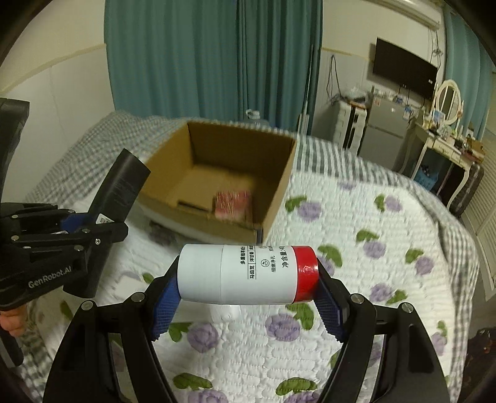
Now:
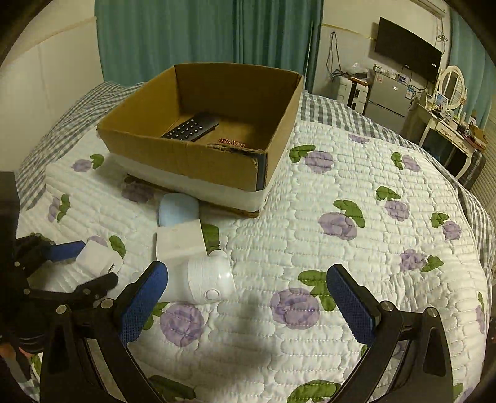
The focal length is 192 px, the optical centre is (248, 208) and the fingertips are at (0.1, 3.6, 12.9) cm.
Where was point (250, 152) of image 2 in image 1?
[251, 228]
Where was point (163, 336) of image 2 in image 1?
[190, 346]
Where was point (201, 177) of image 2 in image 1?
[214, 234]
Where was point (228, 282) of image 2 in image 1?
[236, 310]
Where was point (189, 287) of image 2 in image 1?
[209, 312]
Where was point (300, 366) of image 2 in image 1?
[285, 367]
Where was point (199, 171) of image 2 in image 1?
[213, 231]
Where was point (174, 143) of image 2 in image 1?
[197, 215]
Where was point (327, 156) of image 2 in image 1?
[316, 206]
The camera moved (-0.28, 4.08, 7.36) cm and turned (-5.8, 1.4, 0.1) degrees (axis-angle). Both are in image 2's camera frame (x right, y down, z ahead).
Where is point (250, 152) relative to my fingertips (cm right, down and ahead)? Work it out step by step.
Same point in image 1: (251, 228)
Lens distortion: small
With the camera's turn undone = (251, 228) rotated by (5.8, -1.4, -0.1) degrees = (246, 208)
Parallax in y = 208 - 152 = 56 px
Pixels from centre = 208 - 208 = 0 px
Depth = (focal length * move down - pixels from centre * move ahead) / parallax = (192 * 4.08 - 0 * 7.36) / 56 = (783.36 - 0) / 56 = 783.36 / 56 = 14.0 cm
Right of the camera = (x - centre x) * depth / focal length = (250 - 248) * 14.0 / 192 = 0.1 cm
Down from the camera = (y - centre y) * depth / focal length = (152 - 208) * 14.0 / 192 = -4.1 cm
From the fingertips = (right, down, depth) - fingertips = (0.1, -4.1, 14.0) - (0.1, 3.6, 12.9) = (0.0, -7.7, 1.1) cm
Between the fingers? no
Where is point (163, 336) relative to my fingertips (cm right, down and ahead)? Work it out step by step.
Same point in image 1: (190, 346)
Lens distortion: too large to triangulate
Depth by eye ~ 13.5 cm
Right of the camera ~ -7.8 cm
Down from the camera ~ 11.8 cm
From the fingertips = (right, down, depth) - fingertips = (-7.8, 11.8, 13.5) - (0.1, 3.6, 12.9) = (-7.9, 8.2, 0.6) cm
Between the fingers? no
